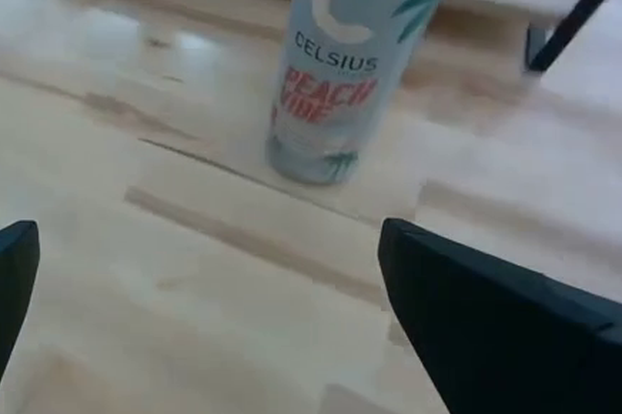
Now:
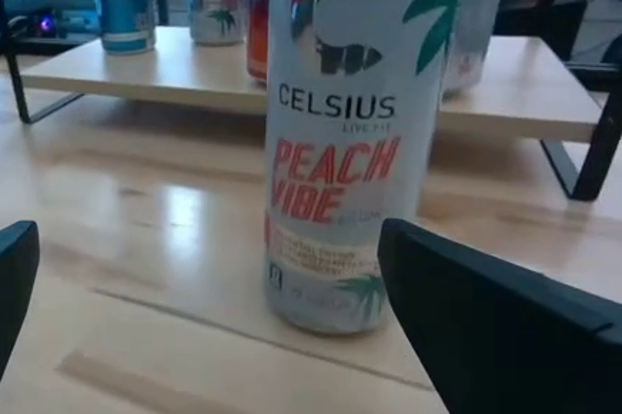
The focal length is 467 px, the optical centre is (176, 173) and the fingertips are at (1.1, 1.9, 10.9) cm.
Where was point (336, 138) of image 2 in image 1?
[331, 77]
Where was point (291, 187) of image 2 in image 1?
[296, 97]
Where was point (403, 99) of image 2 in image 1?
[384, 59]
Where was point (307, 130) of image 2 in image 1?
[312, 68]
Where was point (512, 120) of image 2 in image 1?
[498, 6]
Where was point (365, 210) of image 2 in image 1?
[344, 121]
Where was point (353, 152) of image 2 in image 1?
[341, 87]
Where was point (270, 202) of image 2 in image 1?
[279, 97]
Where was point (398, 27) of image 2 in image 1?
[388, 19]
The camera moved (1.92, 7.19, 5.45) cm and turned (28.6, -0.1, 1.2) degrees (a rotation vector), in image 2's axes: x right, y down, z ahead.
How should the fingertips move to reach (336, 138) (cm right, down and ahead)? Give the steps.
In image 1: (331, 77)
Lens distortion: small
Corrected for the turn = (331, 77) rotated by (-28.6, 0.1, -1.2) degrees = (336, 312)
Disparity in y = 312 − 138 = 174 px
Pixels from centre = 312 − 173 = 139 px
Depth = (focal length × move down − pixels from centre × move ahead) / disparity = (467 × 7.19 − 139 × 5.45) / 174 = (3357.73 − 757.55) / 174 = 2600.18 / 174 = 14.9 cm
Right of the camera = (x − centre x) × depth / focal length = (336 − 176) × 14.9 / 467 = 5.1 cm
Down from the camera = (y − centre y) × depth / focal length = (138 − 173) × 14.9 / 467 = -1.1 cm
Offset = (right, down, depth) − fingertips = (5.1, -1.1, 14.9) − (1.1, 1.9, 10.9) = (4.0, -3.0, 4.0) cm
Would closing now pinch that exact spot? no
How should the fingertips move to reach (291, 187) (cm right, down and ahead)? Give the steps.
In image 1: (296, 97)
Lens distortion: small
Corrected for the turn = (296, 97) rotated by (-28.6, 0.1, -1.2) degrees = (303, 334)
Disparity in y = 334 − 187 = 147 px
Pixels from centre = 334 − 173 = 161 px
Depth = (focal length × move down − pixels from centre × move ahead) / disparity = (467 × 7.19 − 161 × 5.45) / 147 = (3357.73 − 877.45) / 147 = 2480.28 / 147 = 16.9 cm
Right of the camera = (x − centre x) × depth / focal length = (291 − 176) × 16.9 / 467 = 4.2 cm
Down from the camera = (y − centre y) × depth / focal length = (187 − 173) × 16.9 / 467 = 0.5 cm
Offset = (right, down, depth) − fingertips = (4.2, 0.5, 16.9) − (1.1, 1.9, 10.9) = (3.1, -1.4, 6.0) cm
Would closing now pinch that exact spot? no
